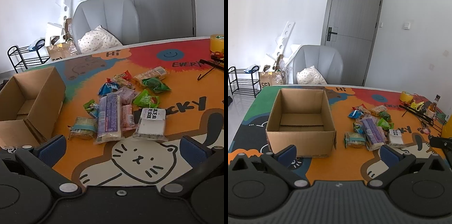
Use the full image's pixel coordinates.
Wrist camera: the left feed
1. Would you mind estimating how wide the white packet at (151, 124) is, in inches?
2.1 inches.
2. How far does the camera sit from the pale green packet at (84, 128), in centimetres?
37.2 centimetres.
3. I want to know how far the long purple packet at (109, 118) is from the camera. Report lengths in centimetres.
36.4 centimetres.
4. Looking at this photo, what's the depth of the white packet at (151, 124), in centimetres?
34.2 centimetres.
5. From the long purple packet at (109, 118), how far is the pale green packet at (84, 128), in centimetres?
6.0 centimetres.
